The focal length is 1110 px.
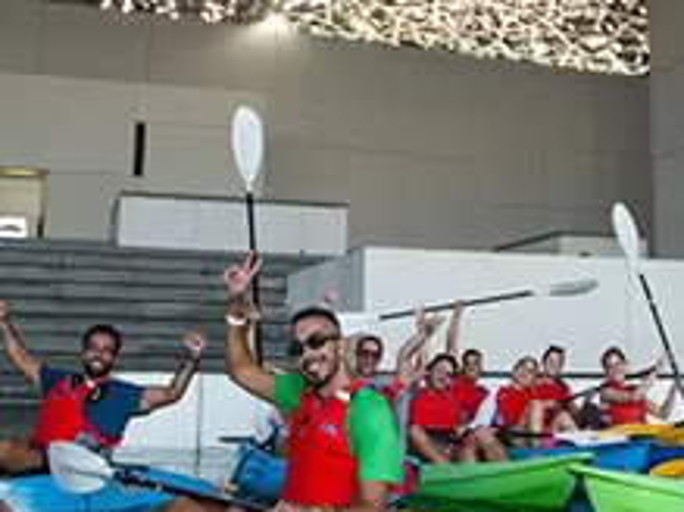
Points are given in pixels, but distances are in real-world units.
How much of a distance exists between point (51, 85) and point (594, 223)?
1384cm

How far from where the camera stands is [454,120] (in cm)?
2746

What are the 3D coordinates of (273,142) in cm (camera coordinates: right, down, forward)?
(-164, -270, 2589)

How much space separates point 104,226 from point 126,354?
10.3 metres

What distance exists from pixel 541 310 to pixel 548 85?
16306 mm

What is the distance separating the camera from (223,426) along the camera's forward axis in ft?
35.9

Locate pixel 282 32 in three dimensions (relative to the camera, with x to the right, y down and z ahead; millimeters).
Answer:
(-1437, -5327, 26021)

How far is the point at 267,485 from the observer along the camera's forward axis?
7144 mm

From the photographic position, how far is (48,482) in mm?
6001

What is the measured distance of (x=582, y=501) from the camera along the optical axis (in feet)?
21.7

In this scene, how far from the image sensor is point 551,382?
958cm

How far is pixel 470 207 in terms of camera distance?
27.4 metres

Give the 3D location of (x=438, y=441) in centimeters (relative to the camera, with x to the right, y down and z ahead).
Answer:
(73, 141, 879)

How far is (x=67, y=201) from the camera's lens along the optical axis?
2314 centimetres

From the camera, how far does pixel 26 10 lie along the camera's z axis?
24.2 metres

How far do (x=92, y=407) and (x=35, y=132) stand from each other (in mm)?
17490

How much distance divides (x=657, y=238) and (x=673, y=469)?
16.2 meters

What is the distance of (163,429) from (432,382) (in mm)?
2989
